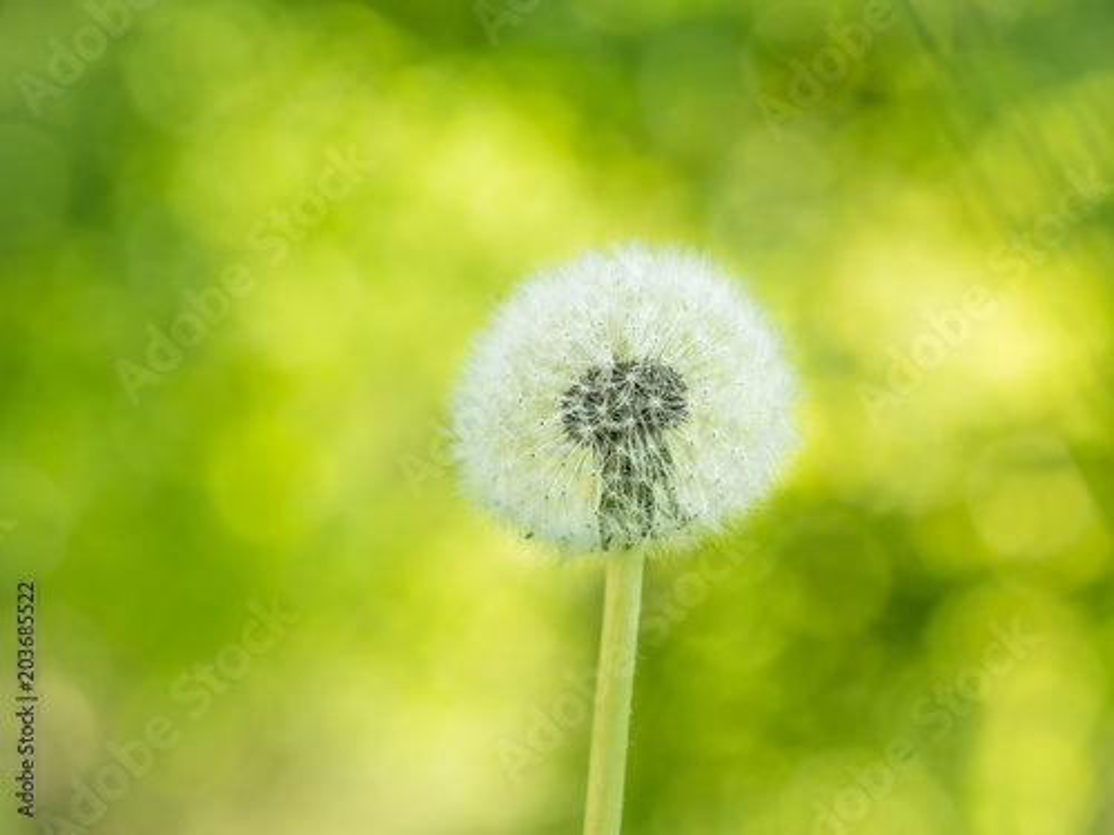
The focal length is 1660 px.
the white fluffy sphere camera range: 208 mm
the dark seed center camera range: 207 mm
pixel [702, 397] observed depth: 211 mm
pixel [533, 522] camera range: 218 mm
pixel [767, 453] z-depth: 217 mm
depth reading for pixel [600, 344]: 210 mm
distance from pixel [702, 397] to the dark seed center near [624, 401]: 11 mm
